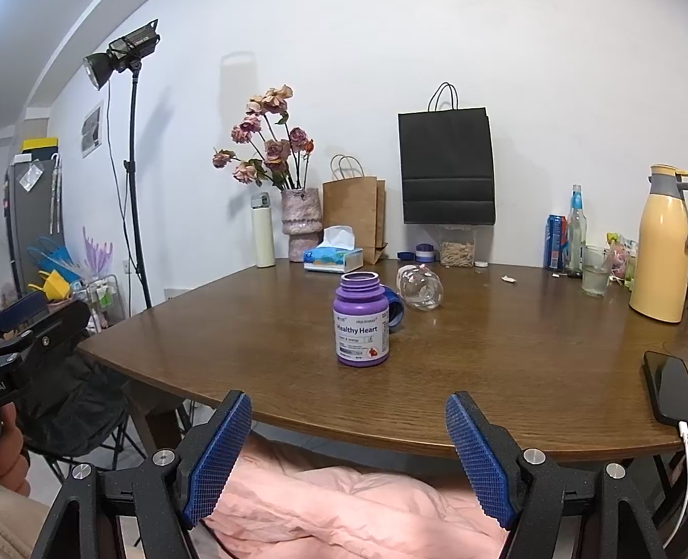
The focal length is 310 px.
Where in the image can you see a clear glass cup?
(421,287)

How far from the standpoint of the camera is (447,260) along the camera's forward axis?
2.798ft

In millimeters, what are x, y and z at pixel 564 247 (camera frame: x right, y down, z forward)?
(645, -110, 755)

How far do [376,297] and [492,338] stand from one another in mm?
187

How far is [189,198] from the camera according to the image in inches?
49.68

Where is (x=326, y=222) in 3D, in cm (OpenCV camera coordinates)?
(-5.5, -18.4, 100.3)

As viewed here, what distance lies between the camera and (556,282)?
2.155ft

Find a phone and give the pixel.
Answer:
(672, 389)

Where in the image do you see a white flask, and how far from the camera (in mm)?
[263,229], 945 mm

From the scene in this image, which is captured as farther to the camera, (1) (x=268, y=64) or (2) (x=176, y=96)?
(2) (x=176, y=96)

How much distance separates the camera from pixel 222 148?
44.75 inches

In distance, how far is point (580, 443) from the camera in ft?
0.58

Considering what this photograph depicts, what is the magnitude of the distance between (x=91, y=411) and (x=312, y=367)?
3.320 ft

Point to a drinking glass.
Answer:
(596,270)

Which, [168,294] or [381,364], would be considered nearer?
[381,364]

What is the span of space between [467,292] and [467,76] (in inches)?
27.11

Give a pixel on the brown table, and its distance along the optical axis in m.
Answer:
(507, 366), 0.317 m

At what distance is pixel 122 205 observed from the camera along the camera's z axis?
1461mm

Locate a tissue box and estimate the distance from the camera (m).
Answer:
(334, 258), 0.806 m

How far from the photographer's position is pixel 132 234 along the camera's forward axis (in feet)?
4.85

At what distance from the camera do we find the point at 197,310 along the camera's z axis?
58.7 centimetres

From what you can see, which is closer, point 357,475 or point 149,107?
point 357,475

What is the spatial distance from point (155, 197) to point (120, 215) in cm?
40.2
